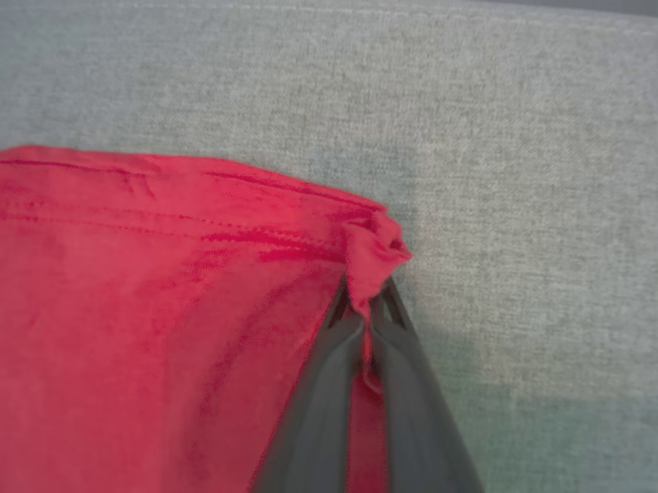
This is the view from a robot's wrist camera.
> I want to know how far the surface at (336, 103) is from the camera.
129 millimetres
> Could you estimate how far the surface at (366, 190) is from the camera?
122 millimetres
> What depth would a depth sensor at the camera report for the surface at (449, 186)?
120 millimetres
> How far from the camera would you say the surface at (314, 103) is?
130 millimetres
